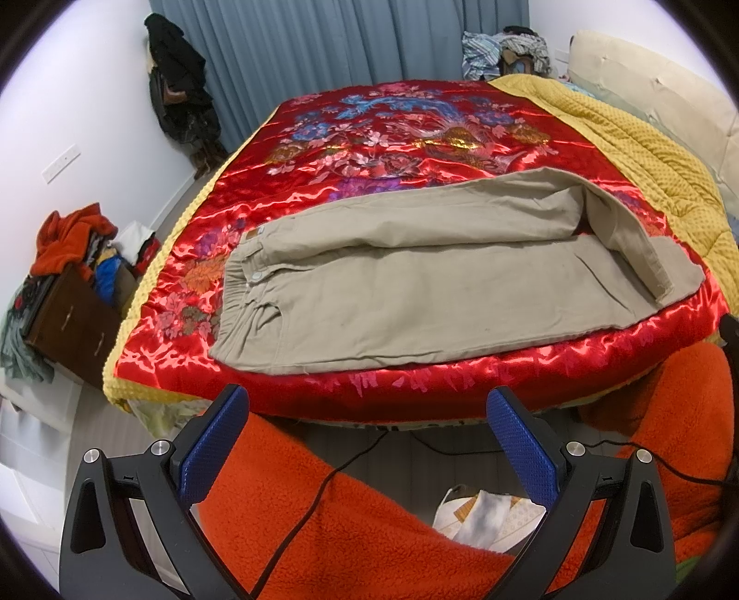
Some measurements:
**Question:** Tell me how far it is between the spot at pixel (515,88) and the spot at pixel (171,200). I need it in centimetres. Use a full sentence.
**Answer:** In the real scene, the spot at pixel (515,88) and the spot at pixel (171,200) are separated by 267.0 centimetres, point to point.

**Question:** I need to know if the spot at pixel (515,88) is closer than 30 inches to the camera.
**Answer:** no

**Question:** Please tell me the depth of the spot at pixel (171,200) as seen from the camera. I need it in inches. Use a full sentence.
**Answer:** Relative to the camera, the spot at pixel (171,200) sits at a depth of 75.6 inches.

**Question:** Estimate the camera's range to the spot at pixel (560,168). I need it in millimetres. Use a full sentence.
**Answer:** The camera is separated from the spot at pixel (560,168) by 532 millimetres.

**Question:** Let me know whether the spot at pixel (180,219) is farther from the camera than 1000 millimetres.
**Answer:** no

